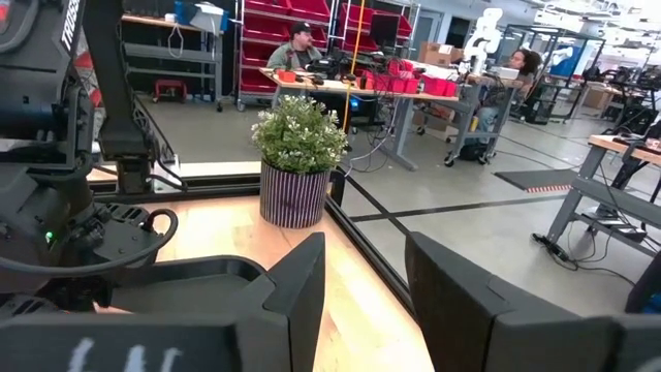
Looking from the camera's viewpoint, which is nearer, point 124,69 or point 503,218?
point 124,69

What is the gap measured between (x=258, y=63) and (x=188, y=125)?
114.5 cm

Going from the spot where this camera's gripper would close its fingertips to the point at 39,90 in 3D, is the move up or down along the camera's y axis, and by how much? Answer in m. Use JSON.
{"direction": "up", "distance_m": 0.089}

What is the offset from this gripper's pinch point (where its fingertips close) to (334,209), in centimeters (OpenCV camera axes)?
(-0.7, 2.6, 56.9)

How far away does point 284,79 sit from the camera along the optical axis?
245.6 centimetres

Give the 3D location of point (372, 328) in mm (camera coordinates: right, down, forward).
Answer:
(53, 188, 443)

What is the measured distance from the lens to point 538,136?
187.17 inches

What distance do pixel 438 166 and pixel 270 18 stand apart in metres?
2.529

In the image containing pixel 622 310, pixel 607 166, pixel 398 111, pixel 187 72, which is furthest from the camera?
pixel 187 72

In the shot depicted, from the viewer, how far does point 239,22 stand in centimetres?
369.7

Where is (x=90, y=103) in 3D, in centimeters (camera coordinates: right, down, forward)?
(-19.8, -6.8, 27.0)

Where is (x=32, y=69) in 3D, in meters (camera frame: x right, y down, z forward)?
(-0.220, -0.086, 0.241)

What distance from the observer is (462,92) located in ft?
10.841

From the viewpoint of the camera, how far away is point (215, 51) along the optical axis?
12.669 feet

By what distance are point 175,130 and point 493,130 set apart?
129.77 inches

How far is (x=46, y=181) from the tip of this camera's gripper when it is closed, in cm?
26.2

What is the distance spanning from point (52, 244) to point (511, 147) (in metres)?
4.896

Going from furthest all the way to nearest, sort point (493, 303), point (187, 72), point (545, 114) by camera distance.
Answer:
point (545, 114) → point (187, 72) → point (493, 303)

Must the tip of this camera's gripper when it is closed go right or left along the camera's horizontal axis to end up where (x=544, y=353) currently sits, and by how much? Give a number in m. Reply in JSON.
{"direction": "right", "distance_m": 0.019}

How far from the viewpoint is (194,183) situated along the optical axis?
69.7 cm

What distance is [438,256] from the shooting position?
0.084 m

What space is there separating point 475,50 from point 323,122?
299.0 centimetres

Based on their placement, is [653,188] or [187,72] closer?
[653,188]

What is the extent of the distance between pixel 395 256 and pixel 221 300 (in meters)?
1.657

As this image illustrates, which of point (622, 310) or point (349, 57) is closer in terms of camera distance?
point (622, 310)

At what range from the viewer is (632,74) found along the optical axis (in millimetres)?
4268

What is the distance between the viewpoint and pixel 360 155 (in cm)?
343.2
